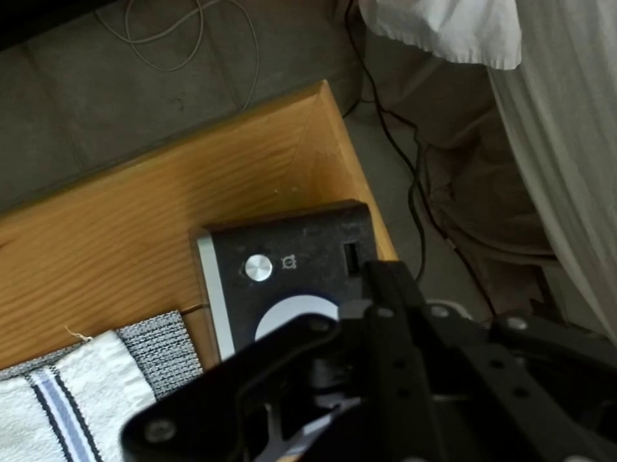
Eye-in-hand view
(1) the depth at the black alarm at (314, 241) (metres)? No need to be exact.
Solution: 0.18 meters
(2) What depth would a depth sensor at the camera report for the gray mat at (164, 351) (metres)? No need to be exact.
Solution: 0.25 meters
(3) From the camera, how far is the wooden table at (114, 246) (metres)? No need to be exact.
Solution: 0.24 meters
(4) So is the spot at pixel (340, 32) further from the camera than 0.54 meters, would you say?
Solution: Yes
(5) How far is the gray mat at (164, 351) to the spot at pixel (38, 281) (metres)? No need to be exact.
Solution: 0.07 meters
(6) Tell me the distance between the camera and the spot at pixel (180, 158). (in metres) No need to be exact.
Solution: 0.24 meters
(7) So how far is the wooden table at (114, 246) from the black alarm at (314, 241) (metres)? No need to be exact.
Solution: 0.12 meters
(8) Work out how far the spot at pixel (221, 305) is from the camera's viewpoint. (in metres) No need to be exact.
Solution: 0.18 meters
